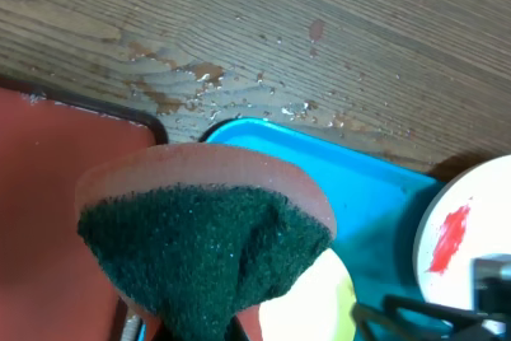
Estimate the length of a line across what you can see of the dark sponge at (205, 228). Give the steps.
True size ≈ 3.1 cm
Edges: (136, 301), (246, 187)
Size in pixels = √((246 − 136)² + (301 − 187)²) = 158 px
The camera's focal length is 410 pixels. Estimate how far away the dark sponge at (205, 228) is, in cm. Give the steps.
Distance from the camera = focal length × true size ÷ size in pixels = 410 × 3.1 ÷ 158 = 8.0 cm
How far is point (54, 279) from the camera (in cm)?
36.4
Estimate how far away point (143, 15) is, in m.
0.355
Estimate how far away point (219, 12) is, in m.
0.364
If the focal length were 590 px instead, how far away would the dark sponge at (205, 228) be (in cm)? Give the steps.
Distance from the camera = focal length × true size ÷ size in pixels = 590 × 3.1 ÷ 158 = 11.6 cm
